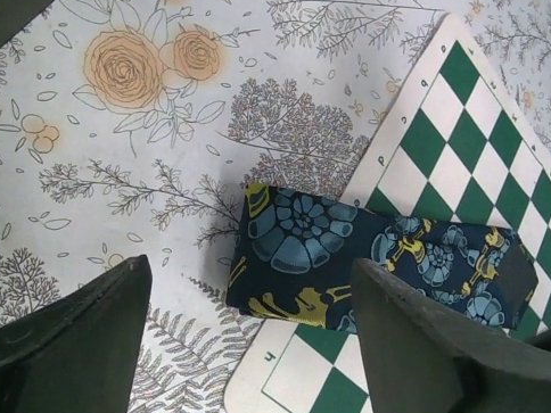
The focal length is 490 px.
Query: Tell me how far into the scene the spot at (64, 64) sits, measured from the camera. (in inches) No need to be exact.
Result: roughly 9 in
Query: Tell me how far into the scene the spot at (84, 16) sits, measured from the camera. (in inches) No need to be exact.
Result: roughly 9 in
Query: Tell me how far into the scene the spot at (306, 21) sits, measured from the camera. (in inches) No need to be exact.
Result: roughly 12 in
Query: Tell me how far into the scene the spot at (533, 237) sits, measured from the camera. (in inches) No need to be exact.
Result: roughly 17 in
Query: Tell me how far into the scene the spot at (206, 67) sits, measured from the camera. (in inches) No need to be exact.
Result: roughly 10 in
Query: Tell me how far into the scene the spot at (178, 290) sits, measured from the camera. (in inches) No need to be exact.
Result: roughly 10 in
